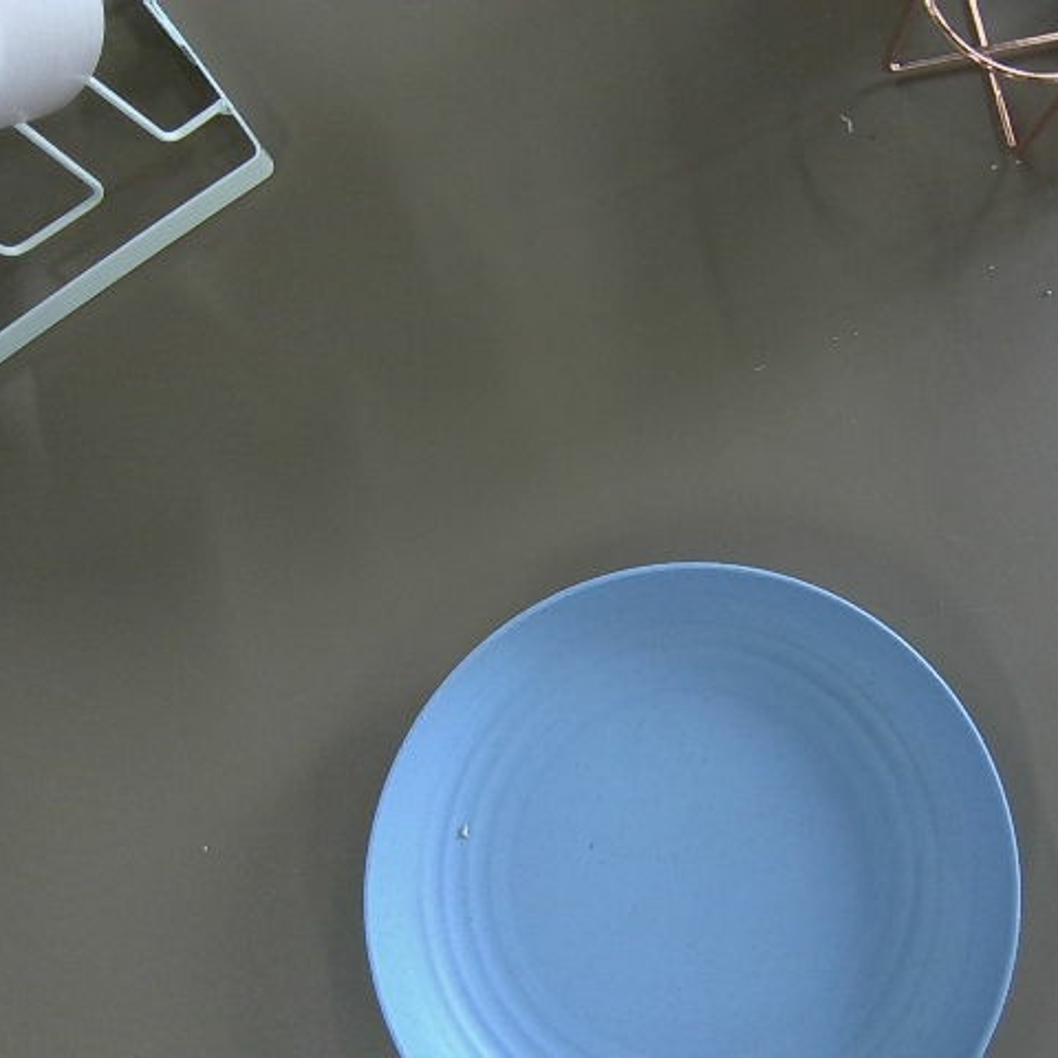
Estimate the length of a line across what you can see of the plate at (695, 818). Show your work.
Physical size ≈ 21.9 cm
Opposite edges: (378, 810), (1010, 810)
Size in pixels = 1010 - 378 = 632 px
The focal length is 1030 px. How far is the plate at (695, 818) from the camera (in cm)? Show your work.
Distance = focal length * physical size / size in pixels = 1030 * 21.9 / 632 = 35.7 cm
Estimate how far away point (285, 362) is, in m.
0.393
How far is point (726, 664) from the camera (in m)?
0.379
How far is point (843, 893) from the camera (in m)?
0.375
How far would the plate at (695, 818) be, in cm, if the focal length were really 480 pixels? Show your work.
Distance = focal length * physical size / size in pixels = 480 * 21.9 / 632 = 16.6 cm
